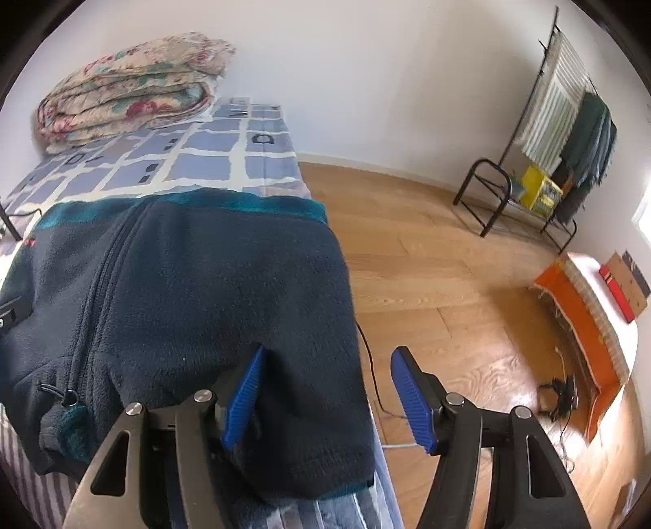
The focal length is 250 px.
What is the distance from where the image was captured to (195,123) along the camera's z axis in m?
0.574

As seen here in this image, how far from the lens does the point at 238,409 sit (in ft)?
0.228

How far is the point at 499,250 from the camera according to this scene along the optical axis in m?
1.135

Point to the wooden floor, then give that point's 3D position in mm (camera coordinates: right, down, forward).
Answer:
[439, 265], at (428, -59, 896)

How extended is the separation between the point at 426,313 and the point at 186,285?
709mm

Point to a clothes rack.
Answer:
[504, 184]

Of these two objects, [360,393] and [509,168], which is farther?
[509,168]

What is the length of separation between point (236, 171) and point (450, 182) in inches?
62.27

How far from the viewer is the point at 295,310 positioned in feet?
0.416

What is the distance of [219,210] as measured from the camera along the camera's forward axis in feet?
0.549

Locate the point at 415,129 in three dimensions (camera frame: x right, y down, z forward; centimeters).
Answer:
(51.3, -88.8, 121.5)

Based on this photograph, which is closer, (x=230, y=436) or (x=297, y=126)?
(x=230, y=436)

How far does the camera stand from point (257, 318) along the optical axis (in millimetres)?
122

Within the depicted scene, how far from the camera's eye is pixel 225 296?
0.126m

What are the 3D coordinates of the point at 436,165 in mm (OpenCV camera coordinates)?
(709, -751, 1405)

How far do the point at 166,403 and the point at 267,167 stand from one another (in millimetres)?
449

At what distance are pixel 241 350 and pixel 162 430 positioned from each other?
2.34 inches

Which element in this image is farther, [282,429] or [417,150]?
[417,150]

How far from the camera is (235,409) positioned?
68 mm
